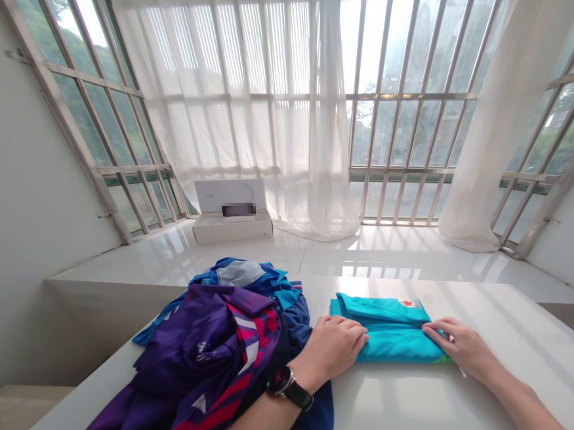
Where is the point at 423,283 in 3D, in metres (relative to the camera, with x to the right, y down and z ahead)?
(0.395, 0.262, 0.518)

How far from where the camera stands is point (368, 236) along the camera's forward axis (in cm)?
119.6

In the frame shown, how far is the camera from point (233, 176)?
125.3 cm

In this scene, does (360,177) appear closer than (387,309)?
No

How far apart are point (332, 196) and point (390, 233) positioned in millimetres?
480

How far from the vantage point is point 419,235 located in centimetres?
107.8

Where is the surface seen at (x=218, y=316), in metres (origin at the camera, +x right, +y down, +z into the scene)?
(-0.109, 0.222, 0.352)

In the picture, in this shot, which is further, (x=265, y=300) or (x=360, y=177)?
(x=360, y=177)

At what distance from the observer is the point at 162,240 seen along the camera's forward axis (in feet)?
4.514

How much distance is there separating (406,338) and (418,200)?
1.011 meters

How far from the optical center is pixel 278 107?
0.986 m

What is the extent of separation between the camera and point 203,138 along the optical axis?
1156 millimetres

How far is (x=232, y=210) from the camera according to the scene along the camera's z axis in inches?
51.65

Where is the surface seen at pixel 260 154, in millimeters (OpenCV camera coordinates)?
(-130, -419, 1135)

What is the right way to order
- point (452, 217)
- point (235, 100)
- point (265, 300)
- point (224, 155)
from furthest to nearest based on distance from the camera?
1. point (224, 155)
2. point (235, 100)
3. point (452, 217)
4. point (265, 300)

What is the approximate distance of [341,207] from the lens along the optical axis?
3.503ft

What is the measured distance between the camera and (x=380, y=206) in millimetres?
1114

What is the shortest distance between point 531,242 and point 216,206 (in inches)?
57.41

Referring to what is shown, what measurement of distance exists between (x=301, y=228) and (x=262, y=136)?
656 mm

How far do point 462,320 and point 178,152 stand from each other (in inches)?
57.86

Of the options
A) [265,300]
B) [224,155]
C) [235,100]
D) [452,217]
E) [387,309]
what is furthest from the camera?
[224,155]

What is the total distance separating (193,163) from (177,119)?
0.267 m

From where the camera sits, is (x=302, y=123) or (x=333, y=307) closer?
(x=333, y=307)
